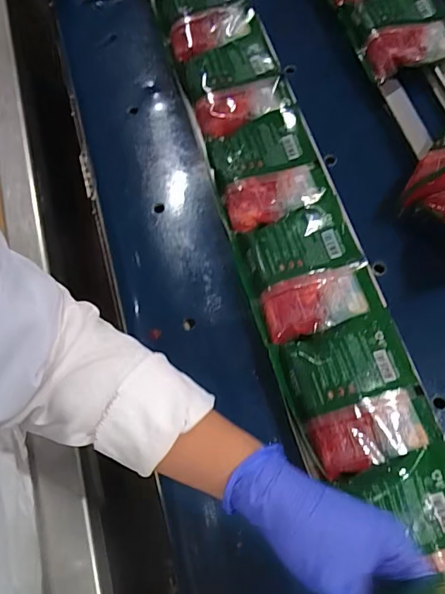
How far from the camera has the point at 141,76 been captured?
2.186ft

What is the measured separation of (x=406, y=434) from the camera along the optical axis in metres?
0.398

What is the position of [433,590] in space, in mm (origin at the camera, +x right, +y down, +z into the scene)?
(111, 154, 213)

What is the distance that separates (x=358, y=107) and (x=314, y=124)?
0.202 feet

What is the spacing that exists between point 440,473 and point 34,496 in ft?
1.208

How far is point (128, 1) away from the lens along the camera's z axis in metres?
0.766

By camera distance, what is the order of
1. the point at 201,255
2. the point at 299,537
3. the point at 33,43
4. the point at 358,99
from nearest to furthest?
1. the point at 299,537
2. the point at 201,255
3. the point at 358,99
4. the point at 33,43

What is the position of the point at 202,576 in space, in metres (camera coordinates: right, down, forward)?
(-0.019, 0.268, 0.397)

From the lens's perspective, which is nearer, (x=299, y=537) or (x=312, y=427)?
(x=299, y=537)

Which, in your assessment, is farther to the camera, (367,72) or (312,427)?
(367,72)

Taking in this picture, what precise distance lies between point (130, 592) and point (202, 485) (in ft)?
1.962

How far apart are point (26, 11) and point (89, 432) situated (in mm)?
798

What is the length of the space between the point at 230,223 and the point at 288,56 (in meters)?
0.299

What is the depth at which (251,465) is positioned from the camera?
27.3 cm

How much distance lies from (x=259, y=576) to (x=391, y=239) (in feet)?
1.257

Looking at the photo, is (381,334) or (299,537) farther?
(381,334)

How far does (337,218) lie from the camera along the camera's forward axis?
50.4 cm

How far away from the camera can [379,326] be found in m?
0.447

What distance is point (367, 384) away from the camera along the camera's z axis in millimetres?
415

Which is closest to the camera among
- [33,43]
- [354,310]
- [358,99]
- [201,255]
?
[354,310]

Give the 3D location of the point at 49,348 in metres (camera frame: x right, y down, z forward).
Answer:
(-0.110, 0.034, 0.286)

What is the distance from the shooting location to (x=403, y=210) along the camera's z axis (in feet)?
1.693

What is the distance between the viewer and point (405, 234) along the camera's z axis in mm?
515
